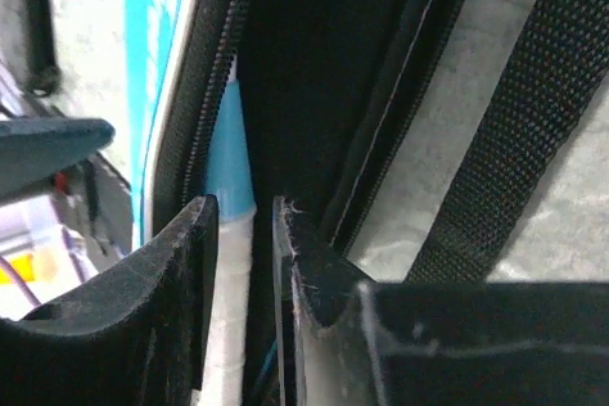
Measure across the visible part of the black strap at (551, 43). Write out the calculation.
Physical size: about 1.8 cm
Edges: (523, 28), (604, 73)
Size in pixels = sqrt((604 - 523)^2 + (73 - 28)^2) = 93 px
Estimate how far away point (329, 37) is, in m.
0.162
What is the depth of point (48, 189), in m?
0.534
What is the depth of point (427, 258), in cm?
16.0
